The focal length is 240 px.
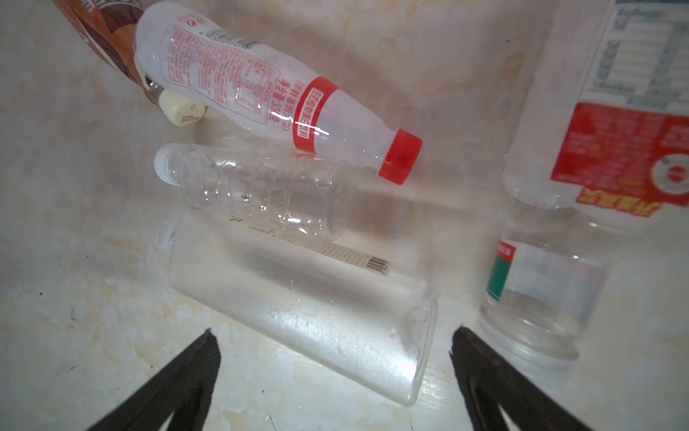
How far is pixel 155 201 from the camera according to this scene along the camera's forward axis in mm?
247

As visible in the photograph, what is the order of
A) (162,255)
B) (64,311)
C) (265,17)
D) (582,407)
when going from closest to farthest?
(582,407) → (265,17) → (162,255) → (64,311)

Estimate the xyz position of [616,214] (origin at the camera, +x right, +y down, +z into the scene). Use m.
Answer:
(0.103, 0.003, 0.088)

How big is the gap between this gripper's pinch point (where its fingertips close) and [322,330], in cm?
4.1

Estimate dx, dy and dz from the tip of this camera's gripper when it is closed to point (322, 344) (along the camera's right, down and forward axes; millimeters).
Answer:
(-5, 21, 38)

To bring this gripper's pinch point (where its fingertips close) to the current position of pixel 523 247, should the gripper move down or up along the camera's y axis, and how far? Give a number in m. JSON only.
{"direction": "up", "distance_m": 0.031}

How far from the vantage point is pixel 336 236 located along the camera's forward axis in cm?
18.6

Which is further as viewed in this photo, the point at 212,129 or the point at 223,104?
the point at 212,129

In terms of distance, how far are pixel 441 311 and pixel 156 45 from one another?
25.2 centimetres

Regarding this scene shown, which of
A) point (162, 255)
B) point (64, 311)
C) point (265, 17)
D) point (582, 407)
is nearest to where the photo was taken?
point (582, 407)

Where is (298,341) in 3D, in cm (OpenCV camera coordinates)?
(-2.0, 7.3, 13.8)

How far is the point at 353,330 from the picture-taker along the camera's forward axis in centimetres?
12.6

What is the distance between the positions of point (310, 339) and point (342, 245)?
2.64 inches

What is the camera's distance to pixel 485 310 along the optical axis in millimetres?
132

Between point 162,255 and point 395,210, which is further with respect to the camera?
point 162,255

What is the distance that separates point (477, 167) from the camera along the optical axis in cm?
15.4

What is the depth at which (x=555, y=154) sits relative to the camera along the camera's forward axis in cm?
9.5

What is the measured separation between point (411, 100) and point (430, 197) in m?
0.064

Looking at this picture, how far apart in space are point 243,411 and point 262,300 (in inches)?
5.70

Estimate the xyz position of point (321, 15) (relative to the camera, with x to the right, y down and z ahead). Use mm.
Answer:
(-10, -137, 187)

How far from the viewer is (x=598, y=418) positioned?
13.7 cm

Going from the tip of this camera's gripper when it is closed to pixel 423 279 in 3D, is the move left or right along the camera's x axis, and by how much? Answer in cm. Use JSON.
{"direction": "right", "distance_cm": 6.2}

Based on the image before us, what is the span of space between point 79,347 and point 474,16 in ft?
1.675

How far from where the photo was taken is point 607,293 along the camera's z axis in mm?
135

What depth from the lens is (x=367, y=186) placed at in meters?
0.177

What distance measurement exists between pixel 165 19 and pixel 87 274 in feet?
0.976
